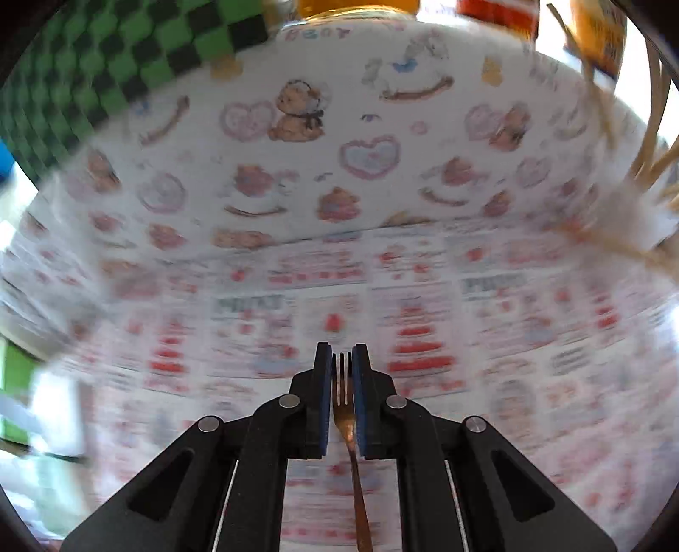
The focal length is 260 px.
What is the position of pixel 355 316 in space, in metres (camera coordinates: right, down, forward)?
(0.011, 0.019, 0.155)

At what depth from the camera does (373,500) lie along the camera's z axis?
10.0cm

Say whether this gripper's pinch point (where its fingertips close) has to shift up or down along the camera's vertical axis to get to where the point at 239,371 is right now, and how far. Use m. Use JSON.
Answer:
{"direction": "down", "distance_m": 0.019}

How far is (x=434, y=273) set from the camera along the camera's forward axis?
16.2cm

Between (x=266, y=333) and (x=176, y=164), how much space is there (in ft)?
0.40

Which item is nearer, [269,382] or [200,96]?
[200,96]

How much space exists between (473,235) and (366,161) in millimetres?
95

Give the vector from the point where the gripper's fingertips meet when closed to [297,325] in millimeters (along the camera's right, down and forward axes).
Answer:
(-24, -9, 27)

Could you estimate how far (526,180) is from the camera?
6.37 inches

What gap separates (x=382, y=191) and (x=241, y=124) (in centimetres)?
10.3

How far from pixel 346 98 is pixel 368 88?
0.01 metres

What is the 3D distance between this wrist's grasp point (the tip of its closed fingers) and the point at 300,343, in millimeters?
30

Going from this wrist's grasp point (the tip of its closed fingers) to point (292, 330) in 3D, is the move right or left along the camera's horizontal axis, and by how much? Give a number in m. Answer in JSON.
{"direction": "left", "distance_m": 0.027}

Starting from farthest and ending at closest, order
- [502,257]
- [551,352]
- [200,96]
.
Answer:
[502,257]
[551,352]
[200,96]

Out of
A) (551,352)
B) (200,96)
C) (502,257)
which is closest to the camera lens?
(200,96)

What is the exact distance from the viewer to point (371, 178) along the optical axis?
0.16 metres

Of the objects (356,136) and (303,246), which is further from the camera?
(303,246)

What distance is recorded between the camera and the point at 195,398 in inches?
5.51

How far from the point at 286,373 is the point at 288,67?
0.16 m

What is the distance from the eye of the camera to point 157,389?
14.5 cm

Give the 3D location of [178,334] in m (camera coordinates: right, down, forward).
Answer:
(-0.119, 0.038, 0.166)

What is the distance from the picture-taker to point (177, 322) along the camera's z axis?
171mm

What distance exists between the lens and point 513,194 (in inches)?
6.97

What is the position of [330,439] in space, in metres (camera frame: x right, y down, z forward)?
(-0.004, 0.083, 0.121)

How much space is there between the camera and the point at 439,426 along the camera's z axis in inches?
2.58

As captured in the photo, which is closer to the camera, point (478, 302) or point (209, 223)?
point (478, 302)

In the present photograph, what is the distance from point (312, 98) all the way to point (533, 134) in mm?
154
